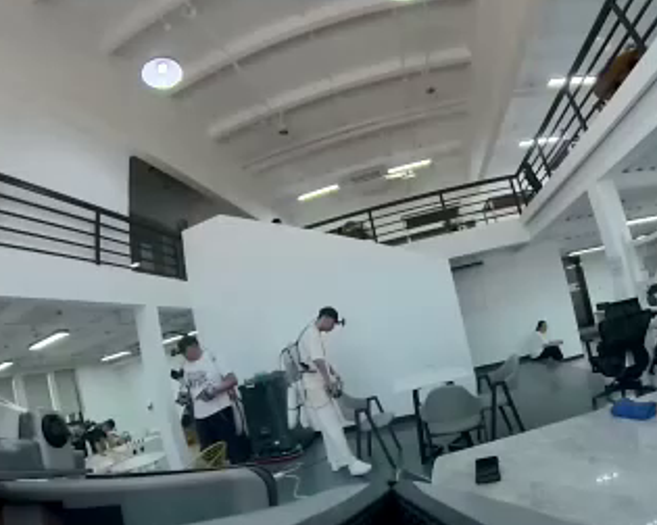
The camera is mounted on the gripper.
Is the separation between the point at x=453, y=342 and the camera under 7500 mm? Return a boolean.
True
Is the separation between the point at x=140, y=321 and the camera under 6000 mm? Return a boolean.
True
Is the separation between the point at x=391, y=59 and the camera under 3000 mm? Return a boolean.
False
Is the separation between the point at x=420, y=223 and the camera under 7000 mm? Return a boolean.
True
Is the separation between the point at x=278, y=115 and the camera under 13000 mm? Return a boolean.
True
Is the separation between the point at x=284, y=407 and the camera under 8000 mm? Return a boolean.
True
